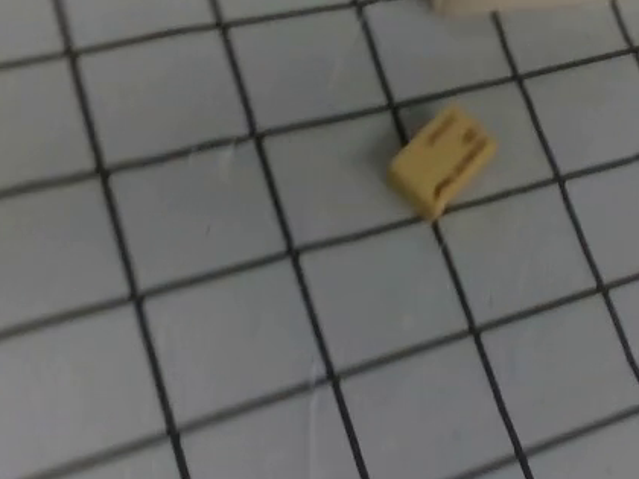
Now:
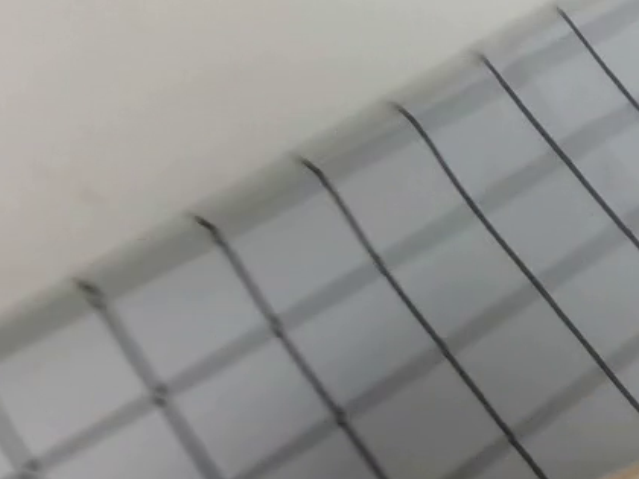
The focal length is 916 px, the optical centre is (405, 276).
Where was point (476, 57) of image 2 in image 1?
out of view
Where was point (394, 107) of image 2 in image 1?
out of view
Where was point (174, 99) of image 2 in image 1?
out of view
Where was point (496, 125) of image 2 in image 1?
out of view
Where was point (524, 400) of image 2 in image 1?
out of view
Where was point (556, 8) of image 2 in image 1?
out of view
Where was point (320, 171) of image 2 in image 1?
out of view
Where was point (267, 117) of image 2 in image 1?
out of view
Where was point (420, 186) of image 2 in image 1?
out of view
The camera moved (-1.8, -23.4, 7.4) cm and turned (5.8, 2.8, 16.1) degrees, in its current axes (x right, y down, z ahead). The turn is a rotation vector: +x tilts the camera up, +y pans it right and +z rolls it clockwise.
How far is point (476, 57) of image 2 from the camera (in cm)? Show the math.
In image 1: out of view, so can't triangulate
Estimated depth ≈ 42.2 cm
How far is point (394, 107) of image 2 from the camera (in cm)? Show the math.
In image 1: out of view, so can't triangulate
Estimated depth ≈ 40.4 cm
